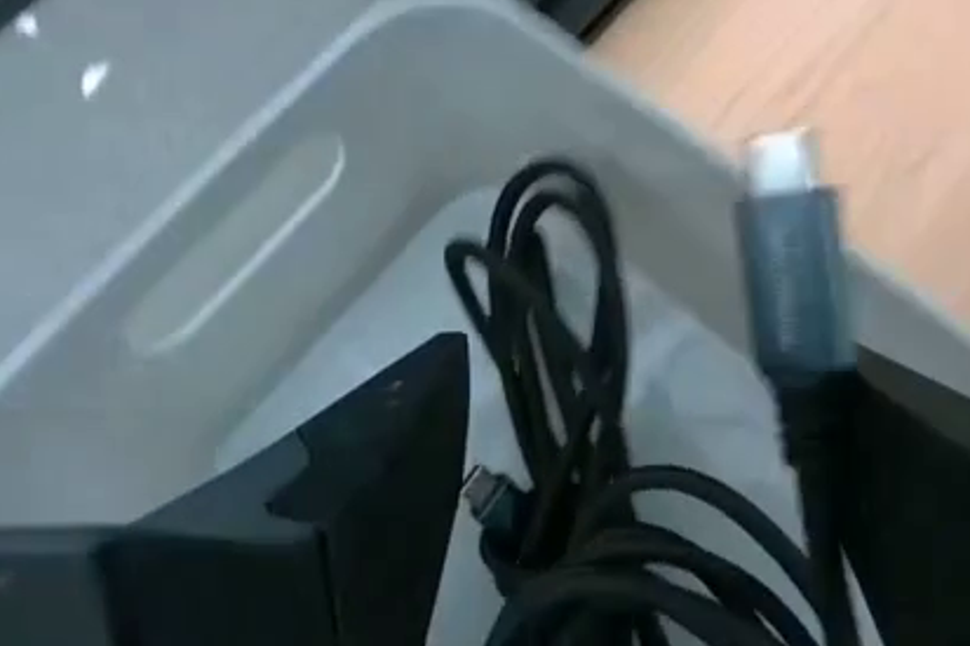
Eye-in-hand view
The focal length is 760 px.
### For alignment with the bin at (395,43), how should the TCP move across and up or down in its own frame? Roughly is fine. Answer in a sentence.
Move the gripper 4 centimetres left and 4 centimetres up.

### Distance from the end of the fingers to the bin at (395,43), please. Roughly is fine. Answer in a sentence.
The gap is 8 centimetres.

